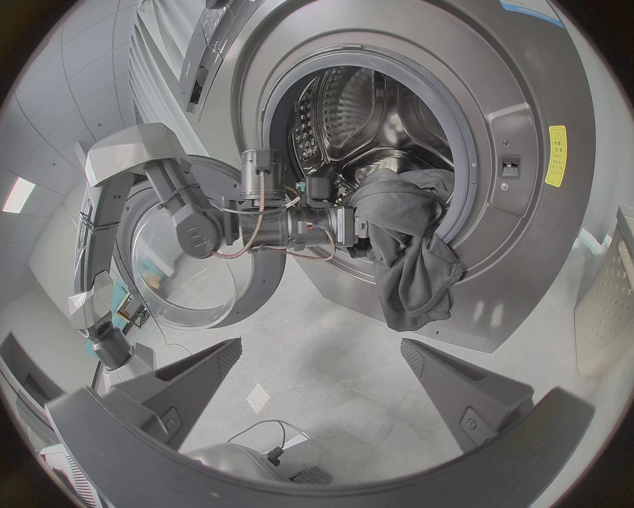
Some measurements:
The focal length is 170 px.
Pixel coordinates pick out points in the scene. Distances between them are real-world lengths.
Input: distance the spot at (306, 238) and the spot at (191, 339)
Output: roughly 1208 millimetres
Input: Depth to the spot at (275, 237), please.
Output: Roughly 203 millimetres from the viewpoint.
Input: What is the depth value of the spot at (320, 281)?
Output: Roughly 565 millimetres.
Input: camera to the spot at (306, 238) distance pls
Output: Roughly 216 millimetres.
